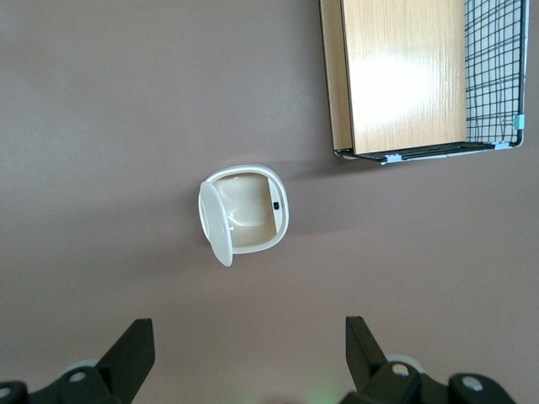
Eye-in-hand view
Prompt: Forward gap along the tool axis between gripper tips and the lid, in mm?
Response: 323 mm

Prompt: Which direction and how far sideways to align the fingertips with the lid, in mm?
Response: 78 mm left

